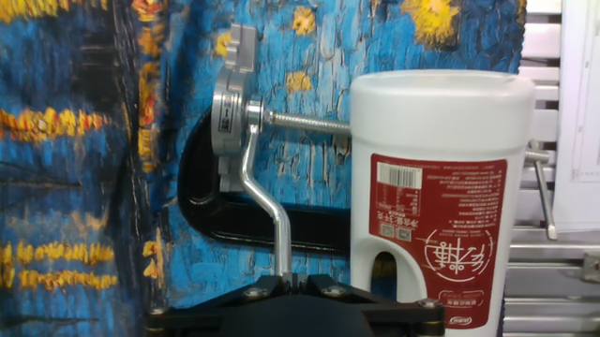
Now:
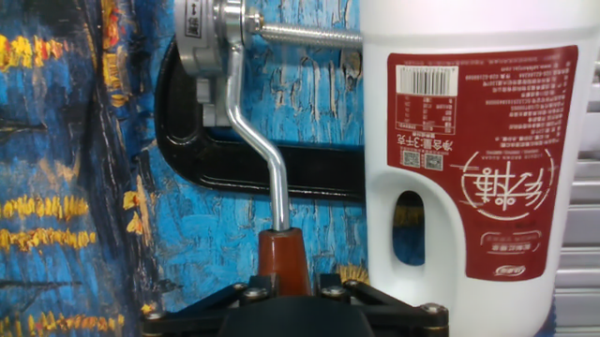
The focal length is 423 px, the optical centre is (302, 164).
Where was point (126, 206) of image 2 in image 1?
[145, 253]
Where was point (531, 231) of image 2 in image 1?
[476, 290]
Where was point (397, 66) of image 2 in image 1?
[378, 163]
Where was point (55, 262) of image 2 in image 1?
[76, 300]
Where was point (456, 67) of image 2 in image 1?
[420, 169]
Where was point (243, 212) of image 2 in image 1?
[245, 262]
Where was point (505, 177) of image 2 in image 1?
[456, 249]
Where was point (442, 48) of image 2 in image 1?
[411, 155]
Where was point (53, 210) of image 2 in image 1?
[80, 255]
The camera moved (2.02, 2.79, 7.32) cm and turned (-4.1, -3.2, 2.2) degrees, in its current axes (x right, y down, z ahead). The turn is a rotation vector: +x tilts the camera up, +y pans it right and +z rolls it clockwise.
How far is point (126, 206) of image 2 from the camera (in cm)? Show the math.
Match in image 1: (145, 253)
Lens distortion: small
Corrected for the turn = (145, 253) rotated by (4.1, 3.2, -2.2) degrees = (176, 226)
Disparity in x = 176 − 126 = 50 px
Pixels from centre = 176 − 302 = -126 px
Depth = (focal length × move right − pixels from centre × move ahead) ÷ disparity = (423 × 2.02 − (-126) × 7.32) ÷ 50 = (854.46 − (-922.32)) ÷ 50 = 1776.78 ÷ 50 = 35.5 cm
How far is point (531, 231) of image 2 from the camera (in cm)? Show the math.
Match in image 1: (476, 290)
Lens distortion: small
Corrected for the turn = (476, 290) rotated by (4.1, 3.2, -2.2) degrees = (505, 253)
Disparity in x = 505 − 531 = -26 px
Pixels from centre = 505 − 302 = 203 px
Depth = (focal length × move right − pixels from centre × move ahead) ÷ disparity = (423 × 2.02 − 203 × 7.32) ÷ (-26) = (854.46 − 1485.96) ÷ (-26) = -631.5 ÷ (-26) = 24.3 cm
